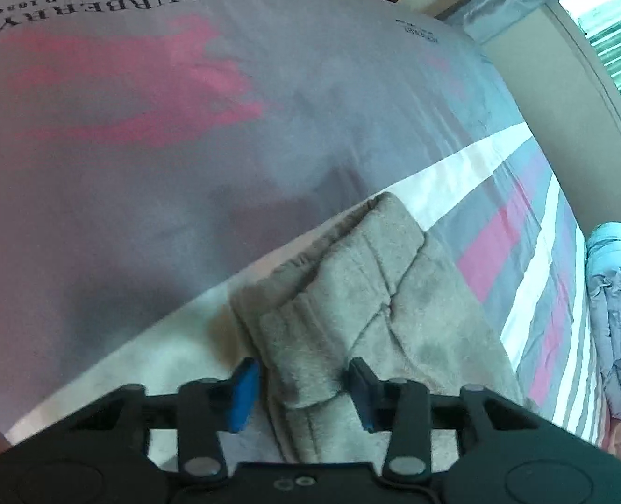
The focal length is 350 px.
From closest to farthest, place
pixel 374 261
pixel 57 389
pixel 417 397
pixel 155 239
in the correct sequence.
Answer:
pixel 417 397, pixel 57 389, pixel 155 239, pixel 374 261

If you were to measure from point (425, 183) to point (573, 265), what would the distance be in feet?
2.065

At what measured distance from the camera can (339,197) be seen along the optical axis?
0.231 metres

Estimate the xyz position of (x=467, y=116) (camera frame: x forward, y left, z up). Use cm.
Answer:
(48.0, -24.5, 21.7)

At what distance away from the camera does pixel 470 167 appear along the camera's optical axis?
1.326 feet

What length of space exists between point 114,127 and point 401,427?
0.185 metres

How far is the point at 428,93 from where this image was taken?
408 mm

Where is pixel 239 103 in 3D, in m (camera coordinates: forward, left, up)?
(0.206, 0.045, 0.096)

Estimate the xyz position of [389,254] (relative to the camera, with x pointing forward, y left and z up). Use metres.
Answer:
(0.213, -0.049, -0.001)

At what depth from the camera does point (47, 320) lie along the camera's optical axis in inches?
4.46

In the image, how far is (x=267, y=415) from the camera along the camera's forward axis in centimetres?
15.3

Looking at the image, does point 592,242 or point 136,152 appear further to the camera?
point 592,242

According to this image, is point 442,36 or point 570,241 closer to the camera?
point 442,36

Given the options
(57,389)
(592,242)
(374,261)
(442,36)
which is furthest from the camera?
(592,242)

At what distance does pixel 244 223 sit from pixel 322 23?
266 mm

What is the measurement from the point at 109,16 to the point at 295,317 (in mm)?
231

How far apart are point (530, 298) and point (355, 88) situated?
1.125 ft

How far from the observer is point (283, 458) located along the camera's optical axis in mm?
148

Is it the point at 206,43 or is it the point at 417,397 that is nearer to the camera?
the point at 417,397

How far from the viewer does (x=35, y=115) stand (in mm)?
130

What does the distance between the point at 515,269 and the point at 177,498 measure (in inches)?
17.58

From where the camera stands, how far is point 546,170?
853mm

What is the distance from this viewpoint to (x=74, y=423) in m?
0.064
